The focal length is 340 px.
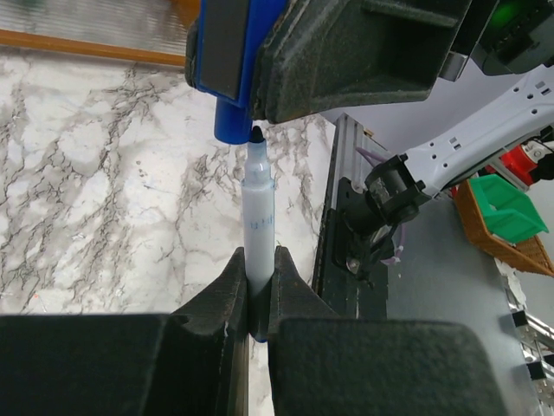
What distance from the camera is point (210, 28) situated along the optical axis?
0.065m

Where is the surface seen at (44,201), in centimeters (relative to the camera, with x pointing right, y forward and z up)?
(-23.1, 33.0, 1.1)

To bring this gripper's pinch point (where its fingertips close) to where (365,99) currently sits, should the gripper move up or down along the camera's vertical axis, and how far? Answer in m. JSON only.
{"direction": "up", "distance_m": 0.051}

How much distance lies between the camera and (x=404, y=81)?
0.115 meters

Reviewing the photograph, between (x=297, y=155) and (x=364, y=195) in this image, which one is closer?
(x=364, y=195)

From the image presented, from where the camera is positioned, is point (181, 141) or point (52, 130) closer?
point (52, 130)

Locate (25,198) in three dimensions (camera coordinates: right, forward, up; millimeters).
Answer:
(-244, 322, 14)

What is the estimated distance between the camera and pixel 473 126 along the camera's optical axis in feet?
1.384

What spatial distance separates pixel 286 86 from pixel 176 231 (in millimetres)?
354

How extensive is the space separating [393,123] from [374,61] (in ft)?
2.389

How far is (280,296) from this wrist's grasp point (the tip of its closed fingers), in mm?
60

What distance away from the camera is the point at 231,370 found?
0.064 meters

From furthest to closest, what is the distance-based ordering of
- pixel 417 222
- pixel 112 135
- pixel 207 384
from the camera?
pixel 417 222 → pixel 112 135 → pixel 207 384

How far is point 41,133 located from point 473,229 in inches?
32.85

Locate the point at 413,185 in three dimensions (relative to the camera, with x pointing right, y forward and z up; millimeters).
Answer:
(181, 460, 37)

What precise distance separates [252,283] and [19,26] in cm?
51.2

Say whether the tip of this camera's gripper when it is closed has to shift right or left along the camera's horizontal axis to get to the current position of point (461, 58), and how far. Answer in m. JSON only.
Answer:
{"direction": "right", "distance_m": 0.072}

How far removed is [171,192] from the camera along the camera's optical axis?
16.50 inches

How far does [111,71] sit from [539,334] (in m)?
0.982

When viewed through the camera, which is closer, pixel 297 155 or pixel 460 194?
pixel 297 155

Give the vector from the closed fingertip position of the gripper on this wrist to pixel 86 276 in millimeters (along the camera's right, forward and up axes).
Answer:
(-175, 167, -42)

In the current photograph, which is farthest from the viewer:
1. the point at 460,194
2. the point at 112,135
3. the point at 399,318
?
the point at 460,194

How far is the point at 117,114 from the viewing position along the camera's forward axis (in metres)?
0.433

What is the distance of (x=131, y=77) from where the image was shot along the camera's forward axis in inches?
18.92

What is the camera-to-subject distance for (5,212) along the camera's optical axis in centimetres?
30.6

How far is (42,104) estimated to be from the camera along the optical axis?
382 millimetres

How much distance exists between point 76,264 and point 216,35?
321 millimetres
